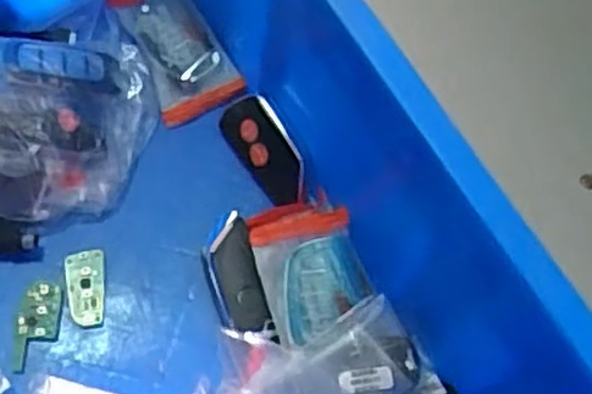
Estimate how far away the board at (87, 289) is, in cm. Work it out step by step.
Endpoints: (83, 250), (86, 329)
Actual size ≈ 4.3 cm
Apparent size = √((86 - 83)² + (329 - 250)²) = 79 px
Focal length ≈ 820 px
Distance = focal length · actual size / apparent size = 820 · 4.3 / 79 = 44.6 cm
